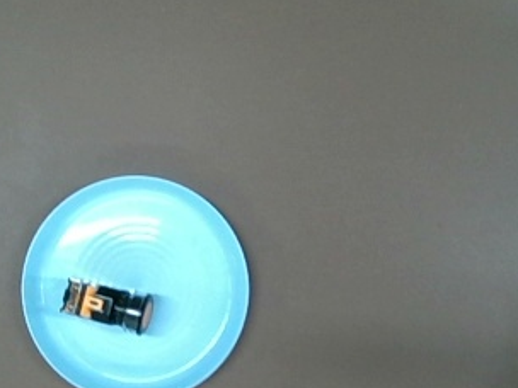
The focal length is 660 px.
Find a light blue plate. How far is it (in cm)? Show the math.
Position in the image: (143, 235)
Edge pixels: (21, 290), (249, 290)
Apparent size = 249 - 21 = 228 px
Real size ≈ 18.8 cm
Distance from the camera = focal length × real size / apparent size = 660 × 18.8 / 228 = 54.4 cm
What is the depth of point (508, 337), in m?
0.548
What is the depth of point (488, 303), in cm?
54.9
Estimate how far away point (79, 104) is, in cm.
55.7
